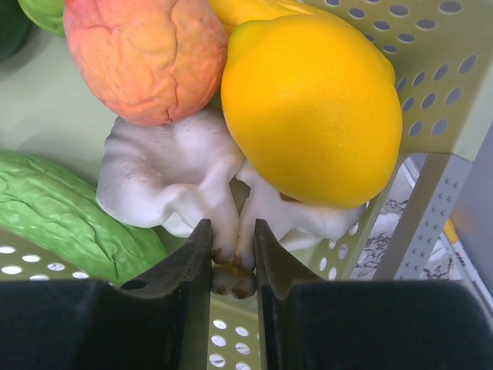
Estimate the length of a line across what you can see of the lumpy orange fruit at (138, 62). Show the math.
Actual size: about 6.0 cm
Edge pixels: (75, 62), (224, 62)
Size in the image = 224 - 75 = 149 px
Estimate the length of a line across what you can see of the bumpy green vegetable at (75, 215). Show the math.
Actual size: about 4.0 cm
Edge pixels: (55, 253), (92, 186)
Size in the image = sqrt((92 - 55)^2 + (253 - 186)^2) = 77 px
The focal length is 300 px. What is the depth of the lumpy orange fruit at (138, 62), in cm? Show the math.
Distance = focal length * actual size / size in the image = 300 * 6.0 / 149 = 12.1 cm
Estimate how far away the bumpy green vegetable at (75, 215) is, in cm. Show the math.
Distance = focal length * actual size / size in the image = 300 * 4.0 / 77 = 15.6 cm
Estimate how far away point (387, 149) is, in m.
0.125
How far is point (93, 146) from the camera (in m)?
0.191
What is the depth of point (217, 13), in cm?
14.3
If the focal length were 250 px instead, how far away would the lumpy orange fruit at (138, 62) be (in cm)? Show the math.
Distance = focal length * actual size / size in the image = 250 * 6.0 / 149 = 10.1 cm
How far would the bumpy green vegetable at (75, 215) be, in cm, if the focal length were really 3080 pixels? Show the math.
Distance = focal length * actual size / size in the image = 3080 * 4.0 / 77 = 160.0 cm
